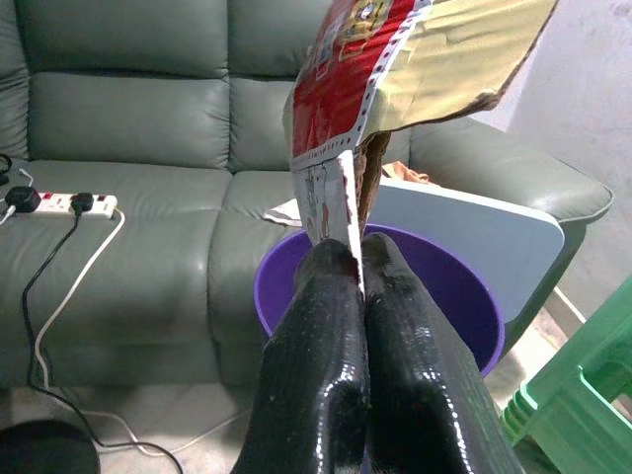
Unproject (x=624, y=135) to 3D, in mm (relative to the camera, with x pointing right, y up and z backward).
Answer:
(863, 268, -1113)

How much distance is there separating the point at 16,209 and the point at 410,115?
95.5 cm

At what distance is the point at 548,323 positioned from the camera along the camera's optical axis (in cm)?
129.6

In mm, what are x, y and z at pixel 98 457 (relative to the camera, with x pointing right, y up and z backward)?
(-452, -471, -835)

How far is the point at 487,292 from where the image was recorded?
18.74 inches

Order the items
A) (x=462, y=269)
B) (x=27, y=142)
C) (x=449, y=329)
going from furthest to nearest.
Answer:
1. (x=27, y=142)
2. (x=462, y=269)
3. (x=449, y=329)

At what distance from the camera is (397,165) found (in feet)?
3.59

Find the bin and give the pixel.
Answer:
(449, 285)

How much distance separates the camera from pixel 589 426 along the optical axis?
2.502 feet

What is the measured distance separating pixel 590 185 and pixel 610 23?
2.227ft

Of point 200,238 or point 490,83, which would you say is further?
point 200,238

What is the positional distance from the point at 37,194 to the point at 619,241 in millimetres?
1464

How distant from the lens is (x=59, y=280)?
696mm

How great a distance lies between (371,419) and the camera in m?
0.06

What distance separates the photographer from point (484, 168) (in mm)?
933

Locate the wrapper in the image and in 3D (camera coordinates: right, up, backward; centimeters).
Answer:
(396,69), at (2.0, 3.9, -9.7)

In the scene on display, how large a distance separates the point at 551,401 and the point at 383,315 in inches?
38.32

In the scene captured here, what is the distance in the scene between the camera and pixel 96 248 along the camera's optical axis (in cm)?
73.9

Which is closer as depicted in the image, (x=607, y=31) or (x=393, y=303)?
(x=393, y=303)
